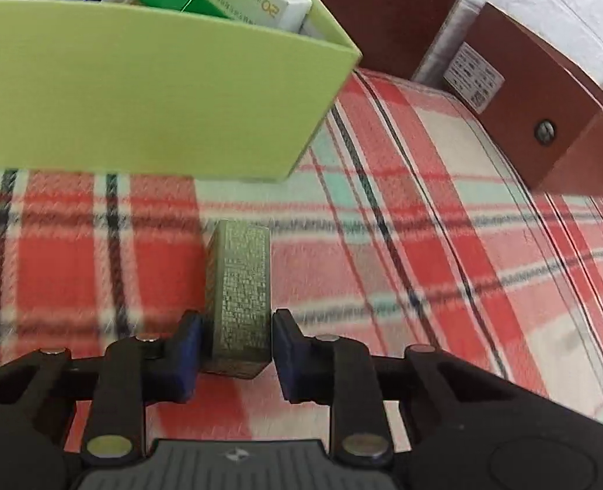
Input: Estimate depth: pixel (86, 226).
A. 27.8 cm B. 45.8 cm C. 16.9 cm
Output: C
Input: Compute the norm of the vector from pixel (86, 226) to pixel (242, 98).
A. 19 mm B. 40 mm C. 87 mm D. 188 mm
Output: C
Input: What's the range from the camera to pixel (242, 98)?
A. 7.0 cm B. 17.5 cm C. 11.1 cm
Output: B
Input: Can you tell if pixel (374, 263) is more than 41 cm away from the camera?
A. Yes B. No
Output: B
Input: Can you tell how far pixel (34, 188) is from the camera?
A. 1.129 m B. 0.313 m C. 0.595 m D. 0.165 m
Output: D
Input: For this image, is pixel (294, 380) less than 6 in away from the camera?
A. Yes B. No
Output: A
